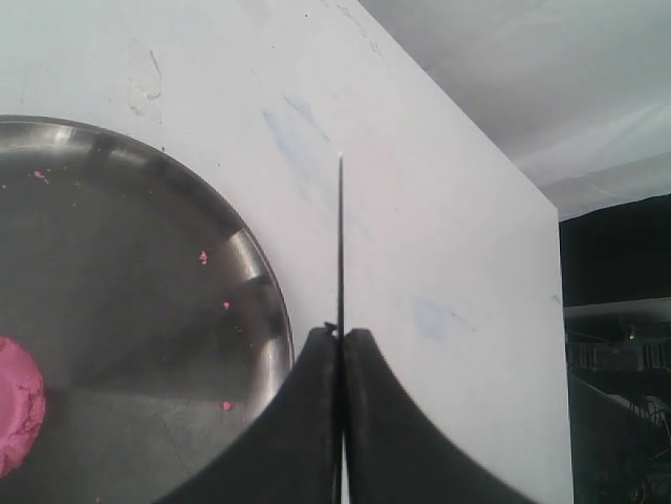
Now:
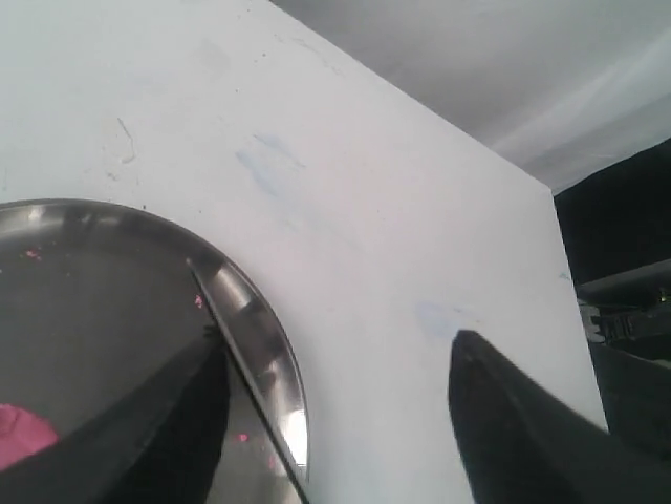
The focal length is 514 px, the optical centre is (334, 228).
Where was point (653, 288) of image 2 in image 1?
[625, 324]
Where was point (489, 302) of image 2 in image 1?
[482, 312]
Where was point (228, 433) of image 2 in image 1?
[210, 397]
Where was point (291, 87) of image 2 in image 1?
[328, 55]
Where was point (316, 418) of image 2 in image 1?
hidden
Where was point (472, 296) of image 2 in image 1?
[468, 303]
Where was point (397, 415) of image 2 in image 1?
hidden
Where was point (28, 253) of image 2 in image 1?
[36, 173]
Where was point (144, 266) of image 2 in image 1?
[154, 210]
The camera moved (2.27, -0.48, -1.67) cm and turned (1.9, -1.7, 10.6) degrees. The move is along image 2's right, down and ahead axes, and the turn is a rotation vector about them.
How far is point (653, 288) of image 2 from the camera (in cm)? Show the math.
In image 1: (625, 324)
Lens distortion: small
Without the rotation = (625, 324) rotated by (-1.9, 1.7, -10.6) degrees = (662, 285)
Disparity in x = 662 - 653 = 9 px, too small to triangulate
Estimated depth ~ 212.6 cm
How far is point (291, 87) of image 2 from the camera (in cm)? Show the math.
In image 1: (328, 55)
Lens distortion: small
Without the rotation = (328, 55) rotated by (-1.9, 1.7, -10.6) degrees = (313, 76)
Disparity in x = 313 - 291 = 22 px
Pixels from centre = 313 - 334 = -21 px
Depth = (focal length * move right - pixels from centre * move ahead) / disparity = (514 * 2.27 - (-21) * (-1.67)) / 22 = (1166.78 - 35.07) / 22 = 1131.71 / 22 = 51.4 cm
